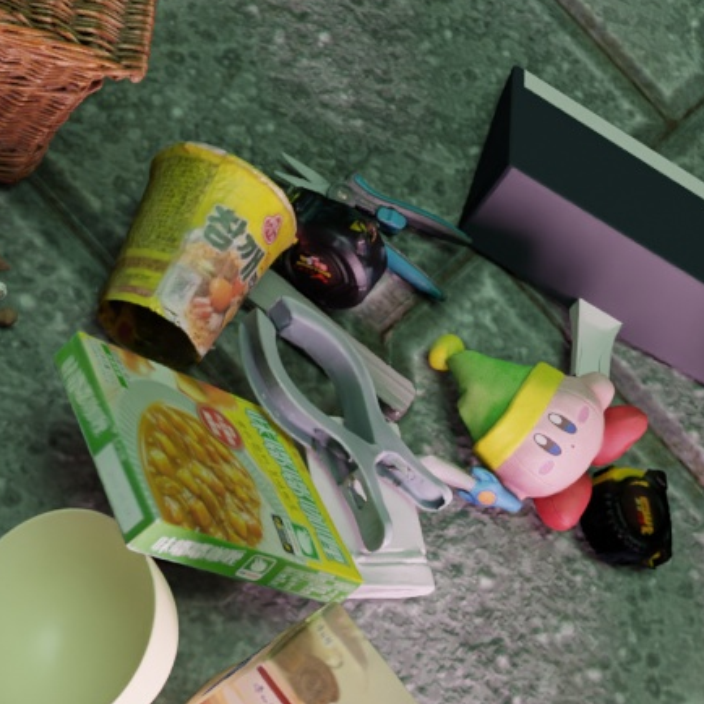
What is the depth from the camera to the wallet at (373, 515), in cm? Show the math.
Opposite edges: (334, 416), (397, 598)
Physical size across the line of sight ≈ 11.7 cm
Size in pixels = sqrt((397 - 334)^2 + (598 - 416)^2) = 193 px
Focal length ≈ 1490 px
Distance = focal length * physical size / size in pixels = 1490 * 11.7 / 193 = 90.3 cm
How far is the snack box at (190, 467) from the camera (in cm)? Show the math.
Opposite edges: (73, 335), (350, 596)
Physical size across the line of sight ≈ 20.6 cm
Size in pixels = sqrt((350 - 73)^2 + (596 - 335)^2) = 381 px
Distance = focal length * physical size / size in pixels = 1490 * 20.6 / 381 = 80.6 cm
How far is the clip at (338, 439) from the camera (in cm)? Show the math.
Opposite edges: (265, 275), (434, 512)
Physical size across the line of sight ≈ 17.6 cm
Size in pixels = sqrt((434 - 265)^2 + (512 - 275)^2) = 291 px
Distance = focal length * physical size / size in pixels = 1490 * 17.6 / 291 = 90.1 cm
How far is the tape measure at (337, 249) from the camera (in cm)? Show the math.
Opposite edges: (330, 196), (330, 312)
Physical size across the line of sight ≈ 7.4 cm
Size in pixels = 312 - 196 = 116 px
Distance = focal length * physical size / size in pixels = 1490 * 7.4 / 116 = 95.1 cm
